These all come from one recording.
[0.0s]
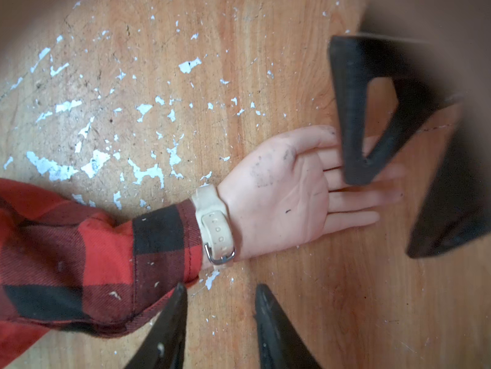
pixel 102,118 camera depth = 15.8 cm
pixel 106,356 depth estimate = 16.1 cm
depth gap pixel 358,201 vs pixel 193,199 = 4.9 cm
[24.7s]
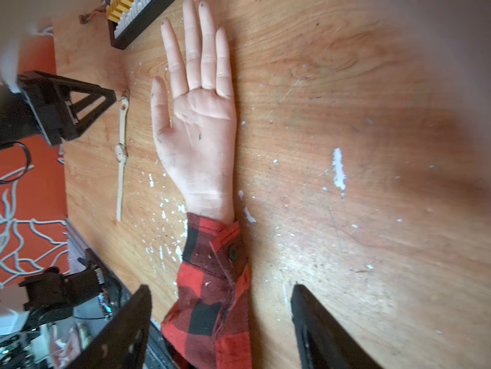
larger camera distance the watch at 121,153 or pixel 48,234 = pixel 48,234
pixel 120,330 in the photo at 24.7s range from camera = 6.6 cm
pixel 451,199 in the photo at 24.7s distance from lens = 13.2 cm
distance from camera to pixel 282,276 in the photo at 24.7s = 19.8 cm
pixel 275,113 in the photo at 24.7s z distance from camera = 18.2 cm
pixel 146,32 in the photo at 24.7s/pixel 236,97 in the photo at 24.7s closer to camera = pixel 236,97 in the photo at 24.7s
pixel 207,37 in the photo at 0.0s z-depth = 18.1 cm
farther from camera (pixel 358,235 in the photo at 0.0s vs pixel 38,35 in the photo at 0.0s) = pixel 358,235 in the photo at 0.0s
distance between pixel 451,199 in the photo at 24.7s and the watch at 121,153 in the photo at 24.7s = 40.2 cm
